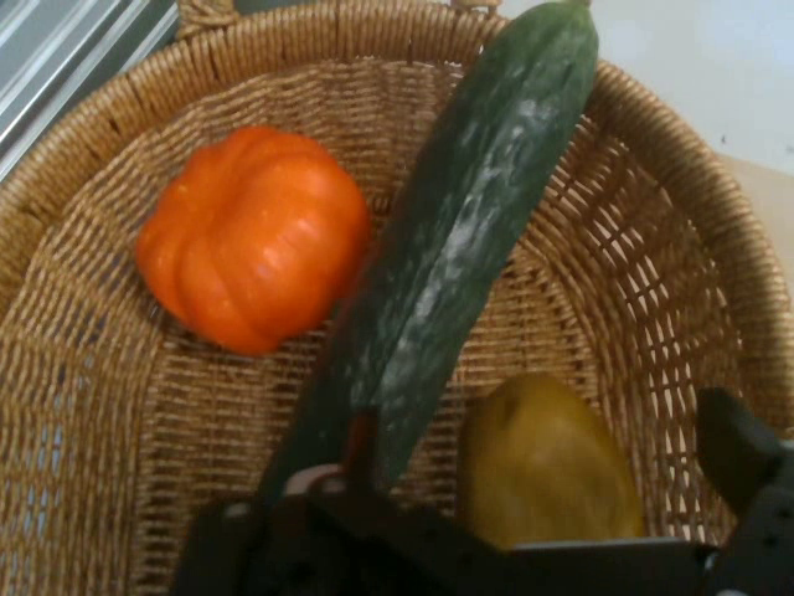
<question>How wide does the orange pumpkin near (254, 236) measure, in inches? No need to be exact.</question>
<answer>3in.</answer>
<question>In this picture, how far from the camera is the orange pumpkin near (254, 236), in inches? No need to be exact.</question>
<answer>9in.</answer>
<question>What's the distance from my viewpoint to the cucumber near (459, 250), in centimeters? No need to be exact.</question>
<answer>21cm.</answer>
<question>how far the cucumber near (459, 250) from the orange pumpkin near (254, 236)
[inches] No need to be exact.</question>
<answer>3in.</answer>
